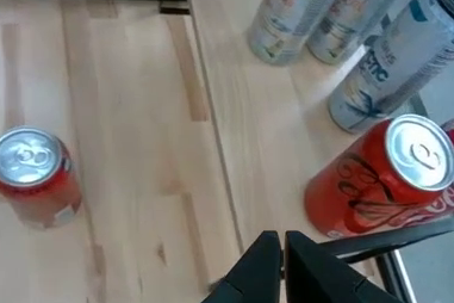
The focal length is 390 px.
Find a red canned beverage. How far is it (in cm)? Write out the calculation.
Position in the image: (30, 168)
Edge pixels: (8, 200), (67, 152)
Size in the image = sqrt((67 - 8)^2 + (200 - 152)^2) = 76 px
Real size: about 6.0 cm
Depth = focal length * real size / size in the image = 390 * 6.0 / 76 = 30.8 cm
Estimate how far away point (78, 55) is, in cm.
49.5
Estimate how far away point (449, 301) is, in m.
1.503
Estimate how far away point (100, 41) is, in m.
0.512
